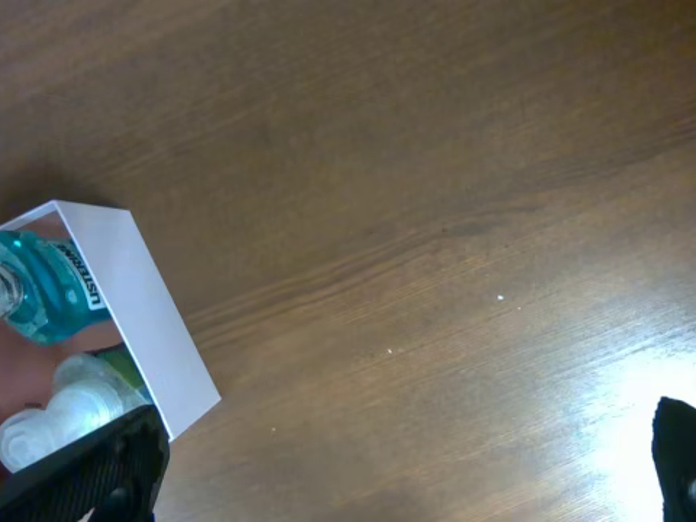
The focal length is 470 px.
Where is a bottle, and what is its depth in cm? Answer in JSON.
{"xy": [26, 284], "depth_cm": 28.5}
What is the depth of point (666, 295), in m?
0.414
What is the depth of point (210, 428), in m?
0.427
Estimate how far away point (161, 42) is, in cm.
41.9
